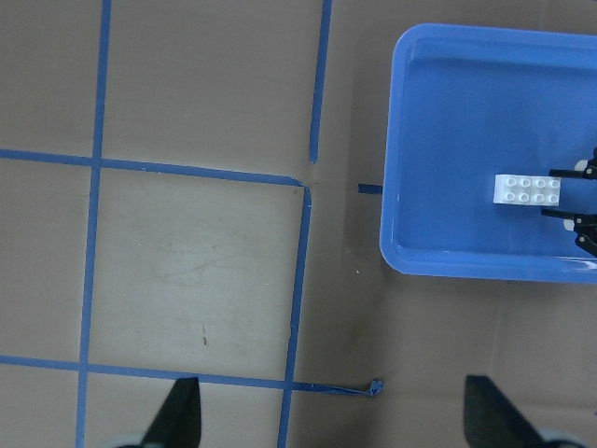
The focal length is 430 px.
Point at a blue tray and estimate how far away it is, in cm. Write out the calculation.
Position in the image: (488, 102)
Edge pixels: (487, 277), (502, 29)
Apparent size = sqrt((502 - 487)^2 + (277 - 29)^2) = 248 px
Physical size ≈ 26.2 cm
Distance = focal length * physical size / apparent size = 430 * 26.2 / 248 = 45.4 cm
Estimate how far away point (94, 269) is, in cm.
49.7
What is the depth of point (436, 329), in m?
0.510
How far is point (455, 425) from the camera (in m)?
0.519
